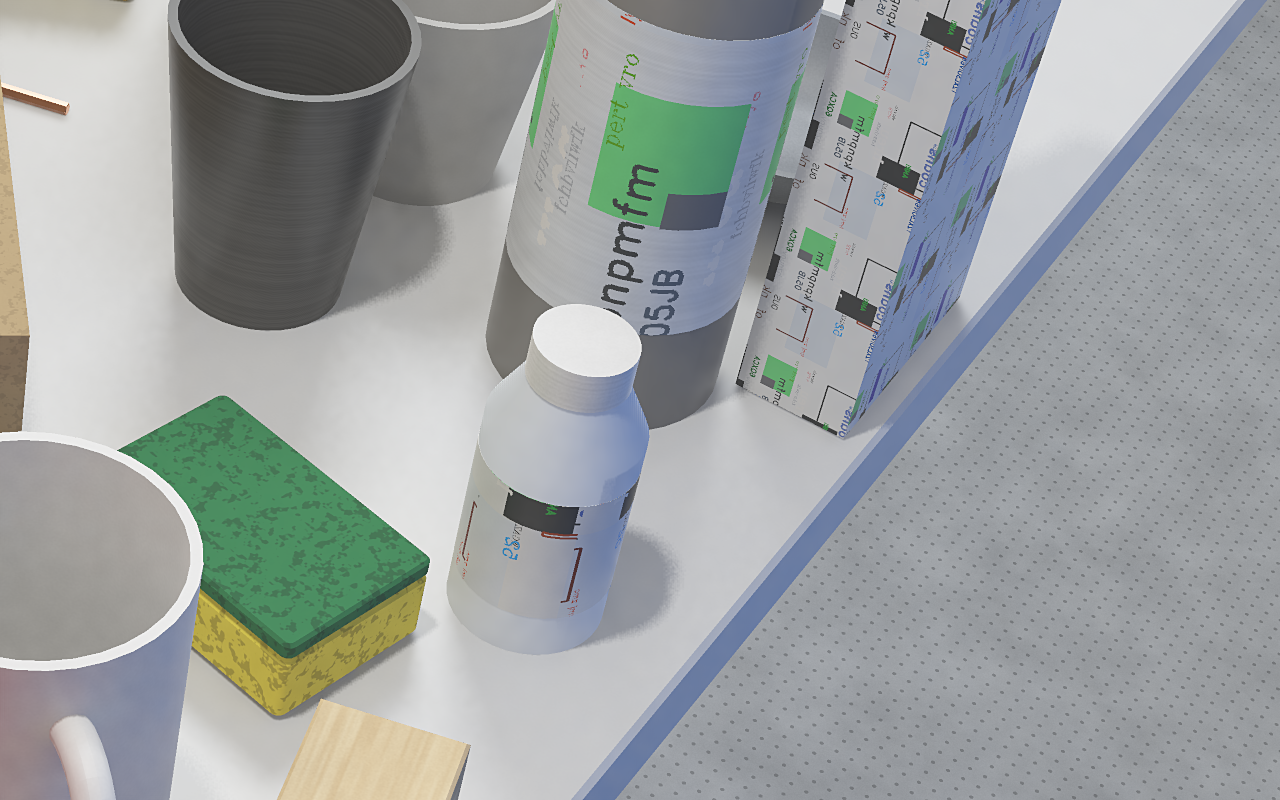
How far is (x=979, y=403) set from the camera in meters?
2.22

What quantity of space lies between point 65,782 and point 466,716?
6.31 inches

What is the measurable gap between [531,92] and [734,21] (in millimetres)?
236

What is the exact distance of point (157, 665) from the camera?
2.335ft

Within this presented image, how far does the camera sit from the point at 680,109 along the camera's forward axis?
2.863 ft

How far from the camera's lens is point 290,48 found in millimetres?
956

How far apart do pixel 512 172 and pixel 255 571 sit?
0.818ft

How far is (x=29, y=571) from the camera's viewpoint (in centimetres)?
77.3

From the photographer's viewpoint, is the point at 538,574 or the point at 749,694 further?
the point at 749,694

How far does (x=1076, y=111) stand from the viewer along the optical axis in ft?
3.74

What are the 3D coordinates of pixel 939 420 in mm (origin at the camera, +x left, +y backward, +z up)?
(-216, -2201, -15)

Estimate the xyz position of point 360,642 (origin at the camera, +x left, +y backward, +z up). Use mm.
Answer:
(78, -848, -67)

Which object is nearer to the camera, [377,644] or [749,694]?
[377,644]

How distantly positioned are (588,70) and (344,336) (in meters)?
0.14

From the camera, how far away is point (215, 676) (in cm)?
84.5

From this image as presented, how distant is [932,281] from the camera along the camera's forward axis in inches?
38.69

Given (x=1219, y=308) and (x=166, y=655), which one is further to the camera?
(x=1219, y=308)
